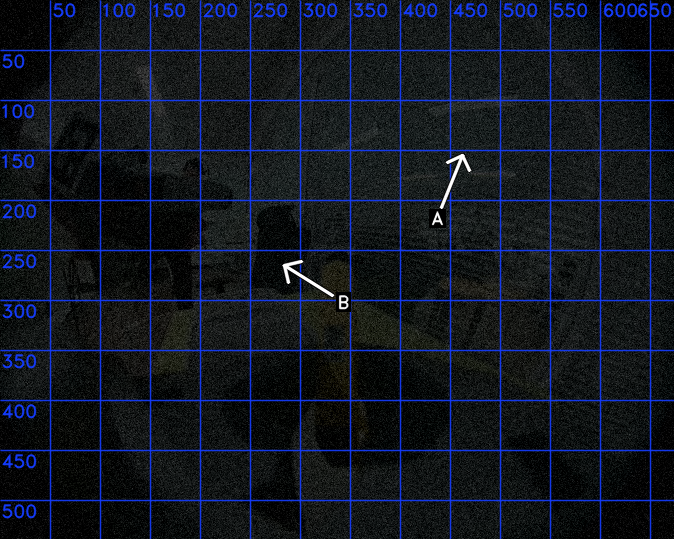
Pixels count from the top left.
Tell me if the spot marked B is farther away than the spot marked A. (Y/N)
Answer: Y
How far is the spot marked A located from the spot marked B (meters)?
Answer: Approx. 0.874 meters
